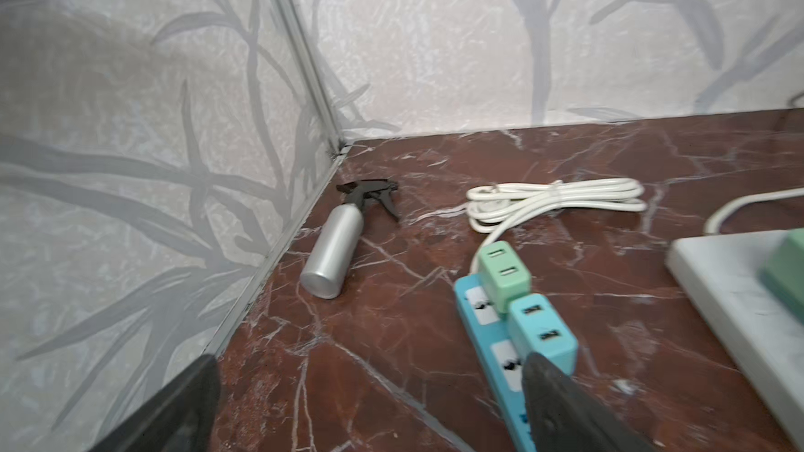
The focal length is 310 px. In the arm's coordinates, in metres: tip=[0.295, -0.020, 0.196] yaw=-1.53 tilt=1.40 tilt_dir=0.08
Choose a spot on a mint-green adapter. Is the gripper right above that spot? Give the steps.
Mint-green adapter: at (503, 273)
Where the gripper would land: below the picture
Gap right in the picture ≈ 0.081 m
Gap up in the picture ≈ 0.110 m
Picture right, in the arm's axes = (cos(yaw), sin(yaw)) = (cos(-1.53), sin(-1.53)) = (0.041, -0.999)
Picture up, in the arm's axes = (-sin(yaw), cos(yaw)) = (0.999, 0.041)
Move = gap right * picture right + gap up * picture up = 0.081 * (0.041, -0.999) + 0.110 * (0.999, 0.041) = (0.113, -0.076) m
Target = tip + move = (0.295, -0.020) + (0.113, -0.076) = (0.408, -0.096) m
Distance to move = sqrt(0.113^2 + (-0.076)^2) = 0.136 m
Lined up (within 0.02 m)? 0.136 >= 0.02, so no
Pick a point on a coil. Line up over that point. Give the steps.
Coil: at (555, 200)
Where the gripper would land: below the picture
Gap right in the picture ≈ 0.176 m
Gap up in the picture ≈ 0.222 m
Picture right, in the arm's axes = (cos(yaw), sin(yaw)) = (cos(-1.53), sin(-1.53)) = (0.041, -0.999)
Picture up, in the arm's axes = (-sin(yaw), cos(yaw)) = (0.999, 0.041)
Move = gap right * picture right + gap up * picture up = 0.176 * (0.041, -0.999) + 0.222 * (0.999, 0.041) = (0.229, -0.167) m
Target = tip + move = (0.295, -0.020) + (0.229, -0.167) = (0.524, -0.187) m
Distance to move = sqrt(0.229^2 + (-0.167)^2) = 0.283 m
Already lined up (within 0.02 m)? 0.283 >= 0.02, so no
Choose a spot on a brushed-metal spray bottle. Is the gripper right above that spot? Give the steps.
Brushed-metal spray bottle: at (331, 252)
Where the gripper would land: below the picture
Gap right in the picture ≈ -0.079 m
Gap up in the picture ≈ 0.204 m
Picture right, in the arm's axes = (cos(yaw), sin(yaw)) = (cos(-1.53), sin(-1.53)) = (0.041, -0.999)
Picture up, in the arm's axes = (-sin(yaw), cos(yaw)) = (0.999, 0.041)
Move = gap right * picture right + gap up * picture up = -0.079 * (0.041, -0.999) + 0.204 * (0.999, 0.041) = (0.201, 0.087) m
Target = tip + move = (0.295, -0.020) + (0.201, 0.087) = (0.496, 0.067) m
Distance to move = sqrt(0.201^2 + 0.087^2) = 0.219 m
Lined up (within 0.02 m)? 0.219 >= 0.02, so no
